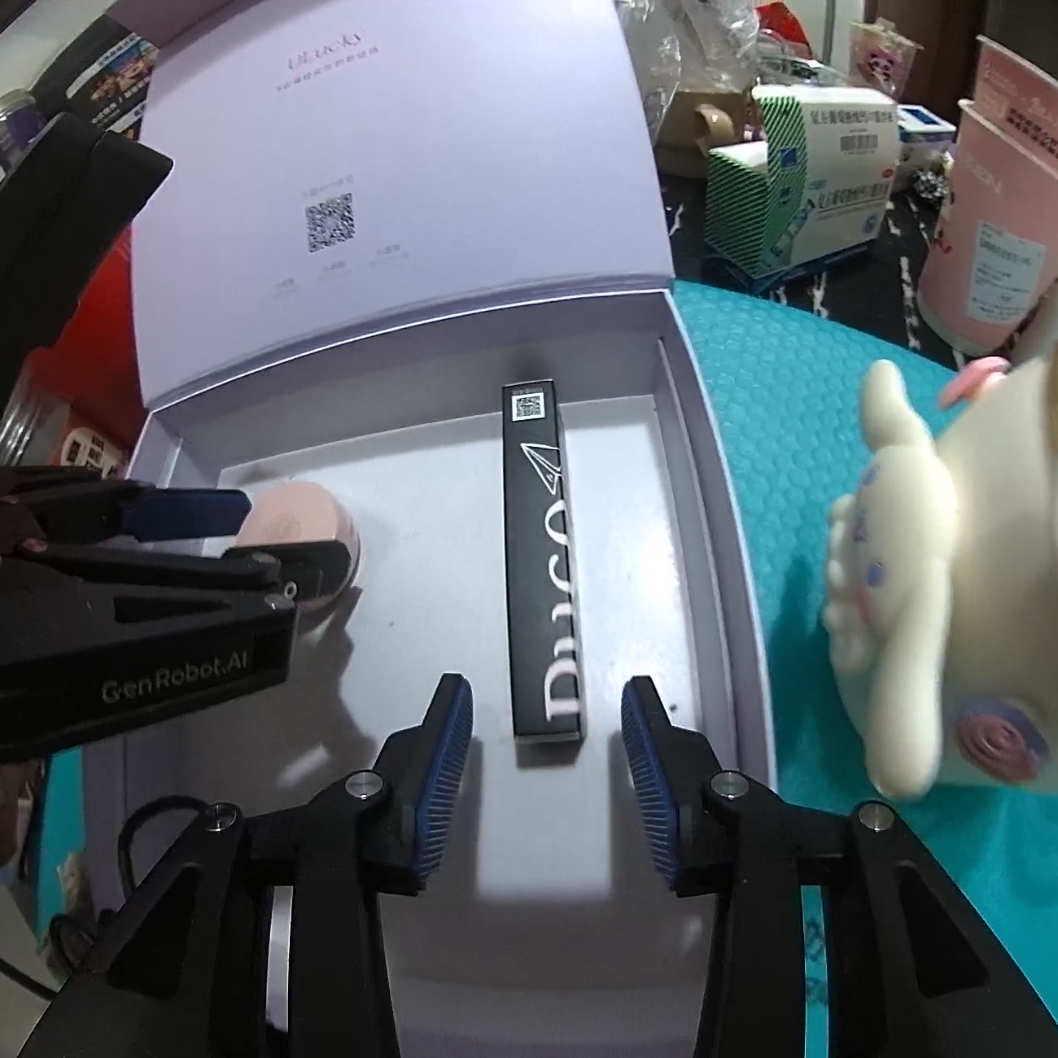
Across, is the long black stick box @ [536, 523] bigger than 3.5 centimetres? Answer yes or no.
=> no
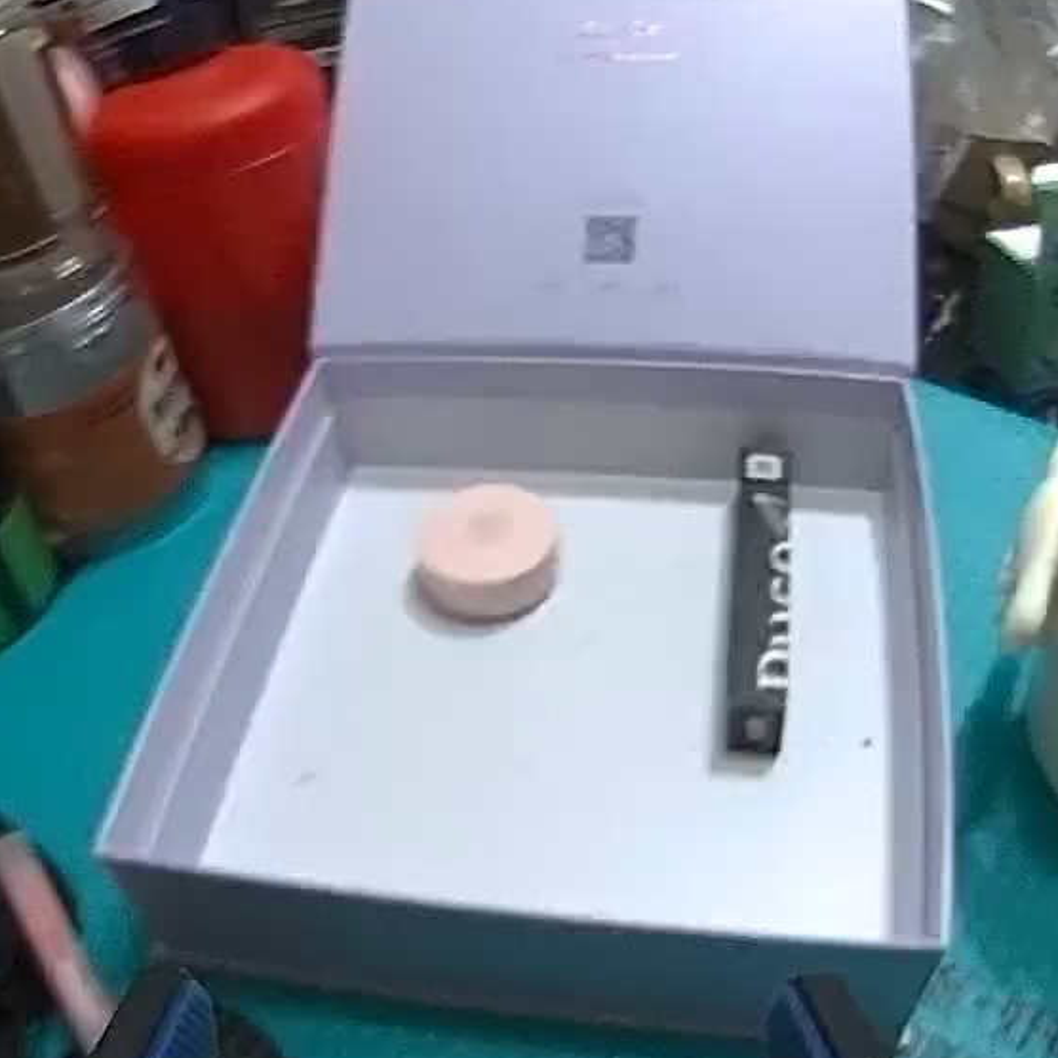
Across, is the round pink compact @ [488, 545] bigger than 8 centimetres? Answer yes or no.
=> no
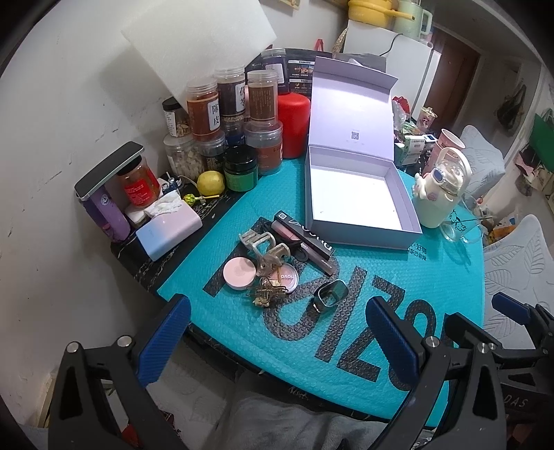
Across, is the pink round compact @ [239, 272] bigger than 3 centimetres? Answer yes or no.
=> yes
